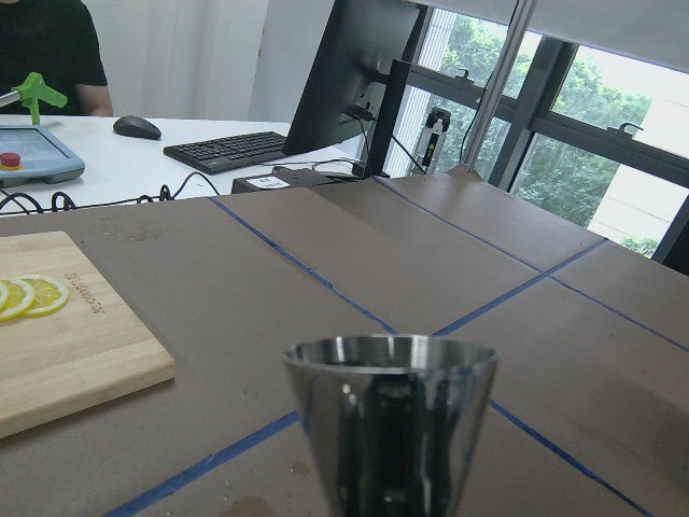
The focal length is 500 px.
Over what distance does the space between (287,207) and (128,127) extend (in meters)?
0.627

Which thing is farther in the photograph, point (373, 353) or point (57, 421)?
point (57, 421)

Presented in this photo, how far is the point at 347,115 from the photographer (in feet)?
3.581

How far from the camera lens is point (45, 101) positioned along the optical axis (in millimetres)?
1182

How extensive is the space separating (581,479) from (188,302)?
0.401m

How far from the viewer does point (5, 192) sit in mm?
812

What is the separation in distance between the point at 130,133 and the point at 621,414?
115.0 cm

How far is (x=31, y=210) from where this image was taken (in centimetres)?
75.3

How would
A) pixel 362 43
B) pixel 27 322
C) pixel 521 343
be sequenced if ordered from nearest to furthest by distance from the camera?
pixel 27 322 → pixel 521 343 → pixel 362 43

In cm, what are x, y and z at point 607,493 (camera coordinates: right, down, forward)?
(22.5, 19.9, 42.7)

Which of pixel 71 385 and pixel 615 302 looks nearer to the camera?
pixel 71 385

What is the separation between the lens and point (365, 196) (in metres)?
0.948

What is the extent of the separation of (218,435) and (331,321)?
0.665ft

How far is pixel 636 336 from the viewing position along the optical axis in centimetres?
72.3

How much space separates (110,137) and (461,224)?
2.696 ft

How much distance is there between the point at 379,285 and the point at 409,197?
1.325 feet

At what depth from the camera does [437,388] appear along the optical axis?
3.78 inches

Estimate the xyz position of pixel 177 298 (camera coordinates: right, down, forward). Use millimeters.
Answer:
(-171, 38, 509)

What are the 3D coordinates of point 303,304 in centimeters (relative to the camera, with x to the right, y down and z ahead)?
(-4.7, 4.8, 56.4)

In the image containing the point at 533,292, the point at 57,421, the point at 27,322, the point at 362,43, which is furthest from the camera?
the point at 362,43

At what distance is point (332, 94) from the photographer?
95.5 cm

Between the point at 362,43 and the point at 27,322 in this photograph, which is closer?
the point at 27,322

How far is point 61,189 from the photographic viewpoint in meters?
0.875
